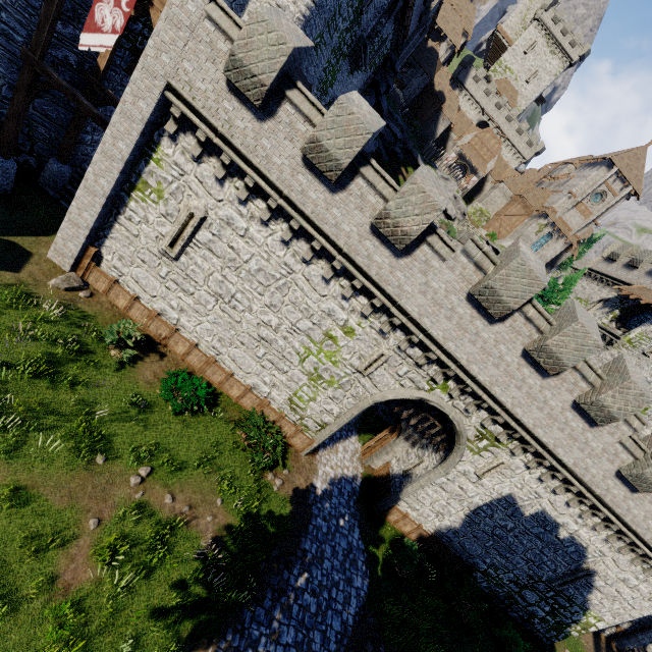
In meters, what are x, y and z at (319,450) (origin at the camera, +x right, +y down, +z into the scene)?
(-0.34, 6.35, 16.58)

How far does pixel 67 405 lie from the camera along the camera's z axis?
392 inches

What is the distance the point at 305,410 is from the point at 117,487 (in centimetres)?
735

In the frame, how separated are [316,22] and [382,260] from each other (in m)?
12.3

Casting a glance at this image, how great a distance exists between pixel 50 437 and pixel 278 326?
7731 mm

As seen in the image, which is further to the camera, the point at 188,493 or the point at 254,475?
the point at 254,475

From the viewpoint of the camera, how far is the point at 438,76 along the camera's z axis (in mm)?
44250

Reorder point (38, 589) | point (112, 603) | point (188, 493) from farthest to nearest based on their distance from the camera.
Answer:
point (188, 493) → point (112, 603) → point (38, 589)

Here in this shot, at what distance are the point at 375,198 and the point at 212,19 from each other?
6652 mm

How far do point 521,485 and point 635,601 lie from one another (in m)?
10.1

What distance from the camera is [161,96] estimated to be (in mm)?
10070

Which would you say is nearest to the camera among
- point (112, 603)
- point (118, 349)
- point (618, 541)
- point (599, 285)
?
point (112, 603)

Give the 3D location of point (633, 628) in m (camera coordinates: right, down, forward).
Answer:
(22.14, 21.77, 23.50)

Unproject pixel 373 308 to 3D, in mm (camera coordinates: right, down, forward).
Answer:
(1774, -668, 12211)

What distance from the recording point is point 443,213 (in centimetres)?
4575

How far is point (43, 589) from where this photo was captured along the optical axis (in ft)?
23.5

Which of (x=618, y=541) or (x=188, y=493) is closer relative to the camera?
(x=188, y=493)

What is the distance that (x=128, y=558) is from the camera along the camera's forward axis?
8.53 metres

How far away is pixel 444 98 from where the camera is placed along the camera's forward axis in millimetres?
44406

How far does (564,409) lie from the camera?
12.4 meters

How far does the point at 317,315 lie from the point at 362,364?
107 inches

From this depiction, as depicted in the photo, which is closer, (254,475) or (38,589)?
(38,589)

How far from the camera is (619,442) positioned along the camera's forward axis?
12648mm
